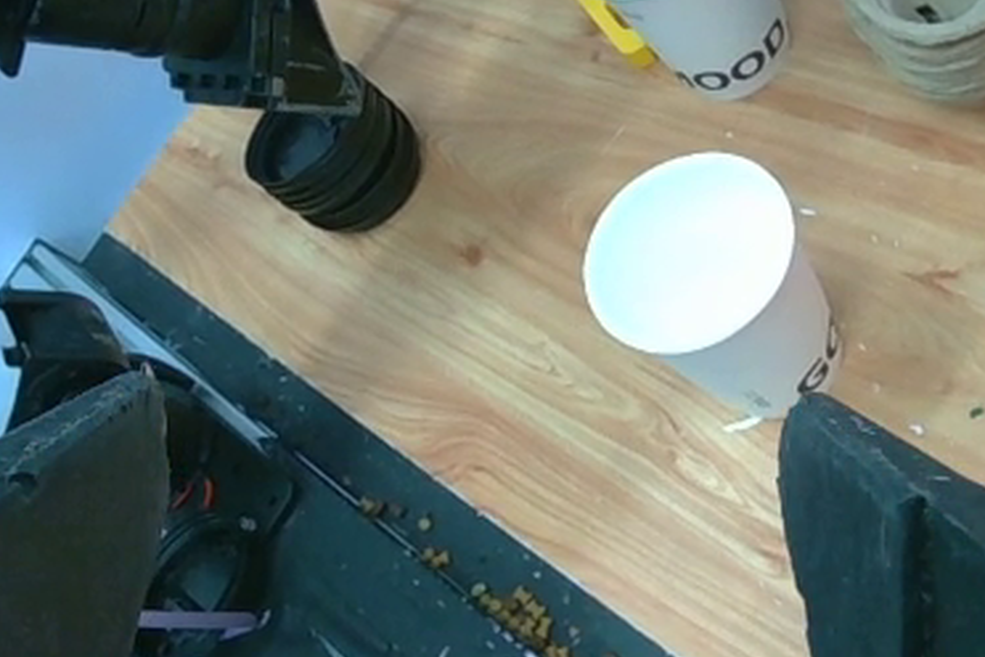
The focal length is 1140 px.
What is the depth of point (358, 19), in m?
0.830
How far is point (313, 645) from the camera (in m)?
0.590
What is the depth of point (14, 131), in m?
0.876
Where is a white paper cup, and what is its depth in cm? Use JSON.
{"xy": [703, 284], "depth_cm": 44.1}
